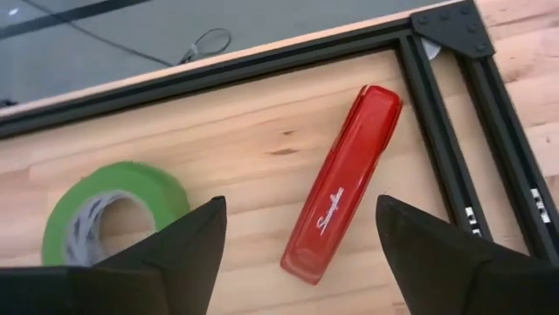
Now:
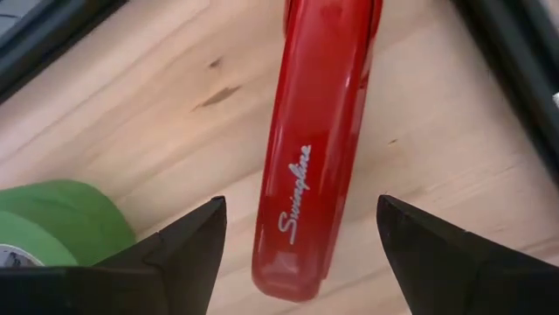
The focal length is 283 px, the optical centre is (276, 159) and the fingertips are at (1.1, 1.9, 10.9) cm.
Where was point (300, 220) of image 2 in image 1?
[328, 224]
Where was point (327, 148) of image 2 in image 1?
[352, 193]
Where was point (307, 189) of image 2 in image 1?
[336, 209]
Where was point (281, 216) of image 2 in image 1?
[319, 219]
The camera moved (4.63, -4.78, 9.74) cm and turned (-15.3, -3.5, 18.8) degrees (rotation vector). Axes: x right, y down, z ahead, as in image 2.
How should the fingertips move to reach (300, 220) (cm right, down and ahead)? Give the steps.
Same point in image 1: (328, 224)
Lens distortion: small
Corrected for the turn = (328, 224) rotated by (15.3, 3.5, -18.8) degrees = (351, 126)
Shift in y = 126 - 220 = -94 px
Pixels from centre = 126 - 159 = -33 px
Depth = (focal length * move down - pixels from centre * move ahead) / shift = (283 * (-4.78) - (-33) * 9.74) / (-94) = (-1352.74 - (-321.42)) / (-94) = -1031.32 / (-94) = 11.0 cm
Right of the camera = (x - centre x) * depth / focal length = (300 - 276) * 11.0 / 283 = 0.9 cm
Down from the camera = (y - centre y) * depth / focal length = (220 - 159) * 11.0 / 283 = 2.4 cm
From the fingertips = (right, down, depth) - fingertips = (0.9, 2.4, 11.0) - (1.1, 1.9, 10.9) = (-0.2, 0.5, 0.1) cm
If I closed now, would that point be between the fingertips? yes
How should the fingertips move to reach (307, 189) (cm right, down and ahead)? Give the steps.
Same point in image 1: (336, 209)
Lens distortion: small
Corrected for the turn = (336, 209) rotated by (15.3, 3.5, -18.8) degrees = (355, 109)
Shift in y = 109 - 189 = -80 px
Pixels from centre = 109 - 159 = -50 px
Depth = (focal length * move down - pixels from centre * move ahead) / shift = (283 * (-4.78) - (-50) * 9.74) / (-80) = (-1352.74 - (-487)) / (-80) = -865.74 / (-80) = 10.8 cm
Right of the camera = (x - centre x) * depth / focal length = (307 - 276) * 10.8 / 283 = 1.2 cm
Down from the camera = (y - centre y) * depth / focal length = (189 - 159) * 10.8 / 283 = 1.1 cm
From the fingertips = (right, down, depth) - fingertips = (1.2, 1.1, 10.8) - (1.1, 1.9, 10.9) = (0.1, -0.8, -0.1) cm
If I closed now, would that point be between the fingertips? yes
